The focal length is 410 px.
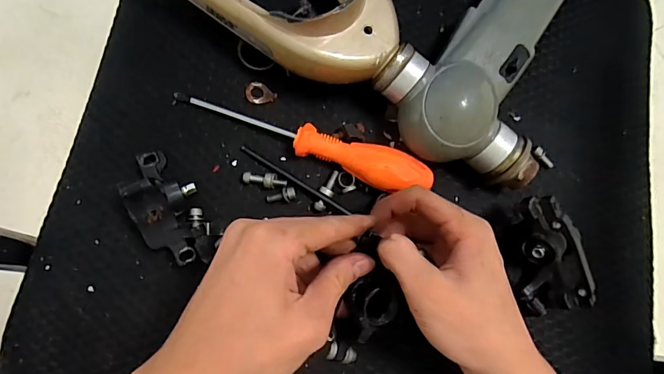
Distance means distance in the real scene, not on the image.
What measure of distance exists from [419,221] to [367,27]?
14.2cm

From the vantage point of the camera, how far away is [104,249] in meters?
0.282

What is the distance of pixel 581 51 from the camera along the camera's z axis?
0.360 m

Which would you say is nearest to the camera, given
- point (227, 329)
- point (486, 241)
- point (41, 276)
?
point (227, 329)

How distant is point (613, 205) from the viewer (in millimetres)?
347

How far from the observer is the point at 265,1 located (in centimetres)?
34.0

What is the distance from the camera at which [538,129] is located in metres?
0.350

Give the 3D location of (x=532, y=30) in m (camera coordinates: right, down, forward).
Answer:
(0.157, -0.124, 0.328)

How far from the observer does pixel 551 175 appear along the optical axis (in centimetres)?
34.4

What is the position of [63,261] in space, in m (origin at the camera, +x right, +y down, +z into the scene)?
(-0.189, 0.052, 0.280)

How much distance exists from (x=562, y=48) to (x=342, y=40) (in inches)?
8.11

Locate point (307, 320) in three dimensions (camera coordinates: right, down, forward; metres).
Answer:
(-0.013, 0.070, 0.218)

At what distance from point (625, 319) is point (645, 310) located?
0.061 ft

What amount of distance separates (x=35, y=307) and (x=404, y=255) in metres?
0.255

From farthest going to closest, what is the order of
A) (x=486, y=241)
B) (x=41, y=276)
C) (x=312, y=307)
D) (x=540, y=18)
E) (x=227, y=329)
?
(x=540, y=18) → (x=41, y=276) → (x=486, y=241) → (x=312, y=307) → (x=227, y=329)

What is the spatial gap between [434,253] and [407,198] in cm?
4.7

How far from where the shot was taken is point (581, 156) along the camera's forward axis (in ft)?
1.142

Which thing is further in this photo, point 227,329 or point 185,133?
point 185,133

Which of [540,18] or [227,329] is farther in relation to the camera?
[540,18]

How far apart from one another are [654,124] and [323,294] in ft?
3.282

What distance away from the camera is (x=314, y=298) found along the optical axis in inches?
9.05

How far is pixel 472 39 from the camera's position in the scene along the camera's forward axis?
315mm
